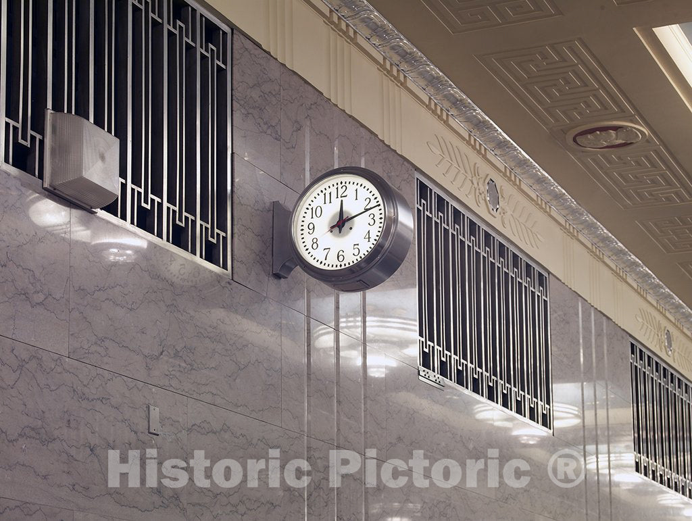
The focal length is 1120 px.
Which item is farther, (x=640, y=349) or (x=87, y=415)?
(x=640, y=349)

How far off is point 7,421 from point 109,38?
1.90 meters

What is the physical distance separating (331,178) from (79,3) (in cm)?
154

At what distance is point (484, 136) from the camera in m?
8.85

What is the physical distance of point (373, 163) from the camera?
7.26m

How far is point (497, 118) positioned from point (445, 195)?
32.5 inches

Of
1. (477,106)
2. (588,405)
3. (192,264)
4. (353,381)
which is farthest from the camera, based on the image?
(588,405)

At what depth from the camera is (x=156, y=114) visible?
17.5 ft

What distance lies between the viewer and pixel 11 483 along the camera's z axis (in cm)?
401

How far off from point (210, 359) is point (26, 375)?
1282 millimetres

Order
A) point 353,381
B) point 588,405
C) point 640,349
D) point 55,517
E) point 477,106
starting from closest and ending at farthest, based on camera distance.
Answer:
point 55,517 < point 353,381 < point 477,106 < point 588,405 < point 640,349

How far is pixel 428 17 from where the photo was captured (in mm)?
7246

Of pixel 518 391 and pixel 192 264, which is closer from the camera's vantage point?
pixel 192 264

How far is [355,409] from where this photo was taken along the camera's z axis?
6.59 metres

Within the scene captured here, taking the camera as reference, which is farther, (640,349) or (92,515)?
(640,349)

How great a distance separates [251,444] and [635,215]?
5.87m

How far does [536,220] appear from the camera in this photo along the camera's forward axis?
32.6 ft

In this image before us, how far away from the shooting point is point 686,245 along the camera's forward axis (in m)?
11.0

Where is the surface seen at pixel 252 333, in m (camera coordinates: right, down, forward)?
(-0.48, 0.37, 5.70)

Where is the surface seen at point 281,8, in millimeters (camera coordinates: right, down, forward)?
(-363, -1416, 6309)

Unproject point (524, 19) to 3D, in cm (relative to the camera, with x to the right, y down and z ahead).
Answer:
(115, -155, 722)

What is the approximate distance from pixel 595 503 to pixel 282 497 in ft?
17.4

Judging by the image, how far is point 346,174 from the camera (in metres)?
5.72
